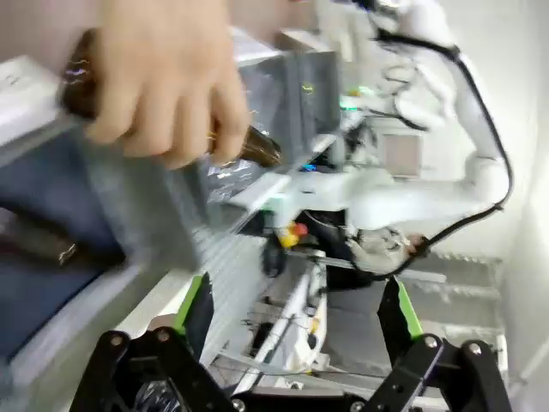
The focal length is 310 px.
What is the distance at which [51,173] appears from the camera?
0.790 feet

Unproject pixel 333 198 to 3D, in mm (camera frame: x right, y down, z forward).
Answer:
(176, -38, 824)

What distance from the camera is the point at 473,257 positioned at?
2638mm

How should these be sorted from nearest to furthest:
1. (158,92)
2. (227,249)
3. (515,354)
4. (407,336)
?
(407,336) < (158,92) < (227,249) < (515,354)

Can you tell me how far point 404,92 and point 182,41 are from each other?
1732 millimetres

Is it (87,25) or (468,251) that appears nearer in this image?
(87,25)

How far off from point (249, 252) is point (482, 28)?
2.594m

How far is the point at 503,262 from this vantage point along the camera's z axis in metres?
2.485

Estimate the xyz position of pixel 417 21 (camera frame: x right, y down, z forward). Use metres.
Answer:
(0.354, -0.453, 0.579)

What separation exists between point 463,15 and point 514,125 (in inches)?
40.39

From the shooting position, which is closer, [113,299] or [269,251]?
[113,299]

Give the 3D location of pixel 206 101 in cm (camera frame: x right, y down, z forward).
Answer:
(-3.5, -6.2, 16.5)

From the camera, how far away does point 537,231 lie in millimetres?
1890

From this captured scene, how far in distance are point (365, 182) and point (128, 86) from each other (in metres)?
0.722

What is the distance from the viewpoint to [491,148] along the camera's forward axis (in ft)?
1.837

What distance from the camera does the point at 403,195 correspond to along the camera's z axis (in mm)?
715

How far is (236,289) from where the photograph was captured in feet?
2.589

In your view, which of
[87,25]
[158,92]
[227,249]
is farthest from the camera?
[227,249]

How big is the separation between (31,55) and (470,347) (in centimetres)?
35.5

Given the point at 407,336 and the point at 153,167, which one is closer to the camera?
the point at 407,336

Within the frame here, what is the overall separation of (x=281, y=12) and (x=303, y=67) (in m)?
0.216

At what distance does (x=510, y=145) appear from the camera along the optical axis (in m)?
2.075

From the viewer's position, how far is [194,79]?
0.506 ft
